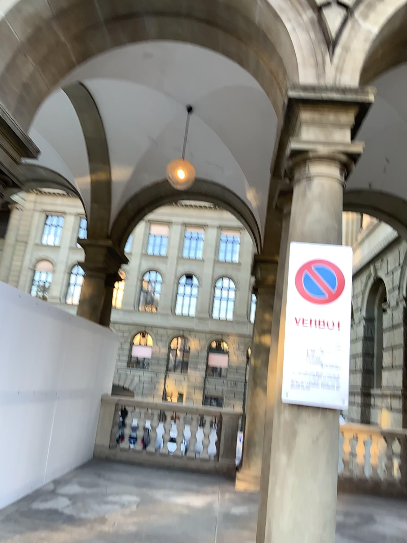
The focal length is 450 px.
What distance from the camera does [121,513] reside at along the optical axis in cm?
473

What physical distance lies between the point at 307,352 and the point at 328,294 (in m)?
0.39

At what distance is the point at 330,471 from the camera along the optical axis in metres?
2.63

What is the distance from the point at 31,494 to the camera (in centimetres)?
483

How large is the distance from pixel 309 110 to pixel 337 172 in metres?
0.52

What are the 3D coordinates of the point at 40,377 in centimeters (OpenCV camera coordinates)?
(-177, 122, 493)

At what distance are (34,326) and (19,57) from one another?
102 inches

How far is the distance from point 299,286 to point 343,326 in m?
0.37

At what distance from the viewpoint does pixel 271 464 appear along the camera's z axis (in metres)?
2.80

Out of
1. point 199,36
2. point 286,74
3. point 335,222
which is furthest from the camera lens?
point 199,36

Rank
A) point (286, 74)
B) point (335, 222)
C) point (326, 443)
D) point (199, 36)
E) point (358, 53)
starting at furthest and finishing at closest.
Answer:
point (199, 36)
point (286, 74)
point (358, 53)
point (335, 222)
point (326, 443)

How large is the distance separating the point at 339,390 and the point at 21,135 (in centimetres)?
352

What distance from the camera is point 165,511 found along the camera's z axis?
196 inches

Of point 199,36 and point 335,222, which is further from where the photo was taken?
point 199,36

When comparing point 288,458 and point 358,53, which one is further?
point 358,53

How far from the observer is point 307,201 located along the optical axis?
10.4ft

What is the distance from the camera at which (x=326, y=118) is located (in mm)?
3238

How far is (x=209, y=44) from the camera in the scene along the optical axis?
14.4 feet

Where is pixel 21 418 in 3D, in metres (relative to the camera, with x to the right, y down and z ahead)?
(-1.85, 1.55, 4.61)

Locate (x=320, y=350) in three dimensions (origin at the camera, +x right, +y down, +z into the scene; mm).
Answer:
(728, 523, 2801)

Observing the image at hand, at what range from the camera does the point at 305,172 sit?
3.22 meters

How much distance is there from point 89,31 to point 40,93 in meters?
0.77
